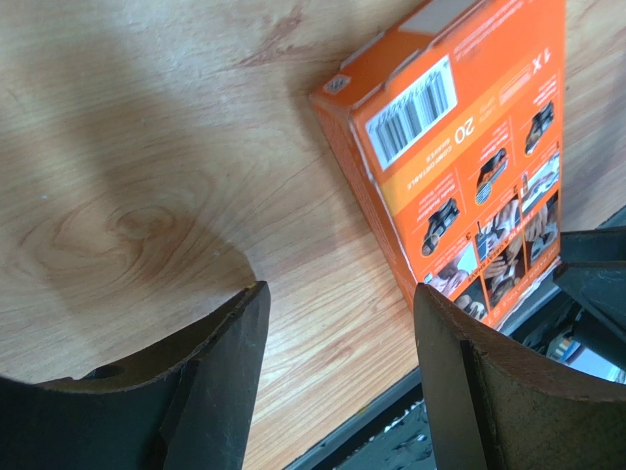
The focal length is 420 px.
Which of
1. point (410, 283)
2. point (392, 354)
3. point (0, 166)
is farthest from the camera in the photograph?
point (392, 354)

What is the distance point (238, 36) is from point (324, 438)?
225 millimetres

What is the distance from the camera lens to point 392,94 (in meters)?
0.120

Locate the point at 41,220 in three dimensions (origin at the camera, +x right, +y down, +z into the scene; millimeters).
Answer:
(-66, -3, 108)

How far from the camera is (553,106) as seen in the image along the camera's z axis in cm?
16.9

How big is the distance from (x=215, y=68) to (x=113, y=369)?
0.078 meters

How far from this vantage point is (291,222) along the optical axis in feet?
0.500

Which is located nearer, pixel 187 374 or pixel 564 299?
pixel 187 374

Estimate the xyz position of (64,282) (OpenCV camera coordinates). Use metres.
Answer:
(-0.067, 0.013, 0.118)

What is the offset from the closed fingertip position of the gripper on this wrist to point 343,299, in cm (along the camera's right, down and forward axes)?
(0.4, 0.9, 4.1)

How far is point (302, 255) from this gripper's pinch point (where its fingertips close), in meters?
0.023

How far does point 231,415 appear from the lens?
0.101m

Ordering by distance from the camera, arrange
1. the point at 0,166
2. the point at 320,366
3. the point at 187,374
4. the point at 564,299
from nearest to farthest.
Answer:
the point at 187,374 → the point at 0,166 → the point at 320,366 → the point at 564,299

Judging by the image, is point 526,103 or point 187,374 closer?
point 187,374

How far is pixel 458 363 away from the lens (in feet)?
0.294

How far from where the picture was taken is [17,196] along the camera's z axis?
10.3 cm

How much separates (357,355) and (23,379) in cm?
14.1

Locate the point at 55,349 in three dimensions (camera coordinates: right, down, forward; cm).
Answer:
(-7.3, 3.3, 12.5)

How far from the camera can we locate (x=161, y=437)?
63mm

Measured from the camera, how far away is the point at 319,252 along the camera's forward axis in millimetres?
167

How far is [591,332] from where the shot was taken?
350 mm

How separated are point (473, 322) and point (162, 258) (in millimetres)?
91

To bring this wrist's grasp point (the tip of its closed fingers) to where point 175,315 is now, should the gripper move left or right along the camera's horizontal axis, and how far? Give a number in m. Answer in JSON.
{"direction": "left", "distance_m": 0.055}

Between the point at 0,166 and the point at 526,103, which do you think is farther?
the point at 526,103

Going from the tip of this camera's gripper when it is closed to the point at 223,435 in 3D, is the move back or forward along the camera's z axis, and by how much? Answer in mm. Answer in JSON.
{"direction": "back", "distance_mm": 55}

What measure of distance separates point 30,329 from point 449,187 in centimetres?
13.8
